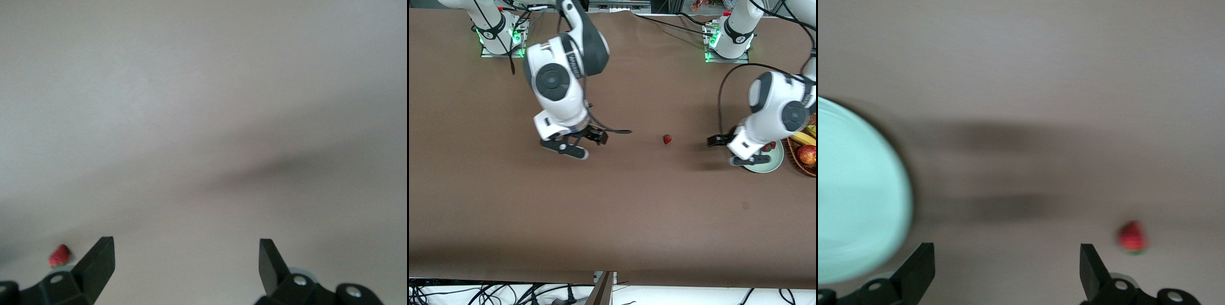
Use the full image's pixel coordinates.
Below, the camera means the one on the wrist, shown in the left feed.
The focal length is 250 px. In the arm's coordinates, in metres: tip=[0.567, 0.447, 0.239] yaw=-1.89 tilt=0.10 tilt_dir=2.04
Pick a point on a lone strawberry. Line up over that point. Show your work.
Lone strawberry: at (59, 255)
Where the gripper would land: (207, 162)
Error right in the picture ≈ -0.264 m
Error up in the picture ≈ -0.169 m
Picture right, in the arm's axes = (cos(yaw), sin(yaw)) = (cos(-1.89), sin(-1.89)) = (-0.314, -0.949)
Picture up, in the arm's axes = (-sin(yaw), cos(yaw)) = (0.949, -0.314)
Move = error right · picture right + error up · picture up = -0.264 · (-0.314, -0.949) + (-0.169) · (0.949, -0.314) = (-0.077, 0.304) m
New position = tip + move = (0.567, 0.447) + (-0.077, 0.304) = (0.490, 0.751) m
Distance to move = √((-0.077)² + 0.304²) = 0.314 m
Lined up before moving (within 0.02 m)? 0.314 ≥ 0.02, so no
